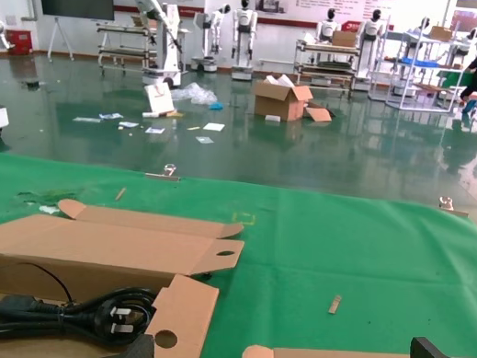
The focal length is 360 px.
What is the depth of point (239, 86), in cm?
568.1
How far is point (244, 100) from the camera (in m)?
4.991
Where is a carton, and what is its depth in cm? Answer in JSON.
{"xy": [282, 101], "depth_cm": 417.2}
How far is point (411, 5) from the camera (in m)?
5.148
